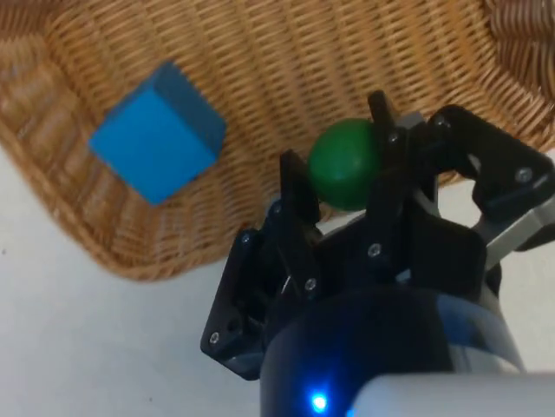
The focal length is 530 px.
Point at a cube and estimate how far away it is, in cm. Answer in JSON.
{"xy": [158, 131], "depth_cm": 27.7}
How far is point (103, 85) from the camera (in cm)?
31.8
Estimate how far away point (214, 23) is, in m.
0.300
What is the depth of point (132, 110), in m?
0.272
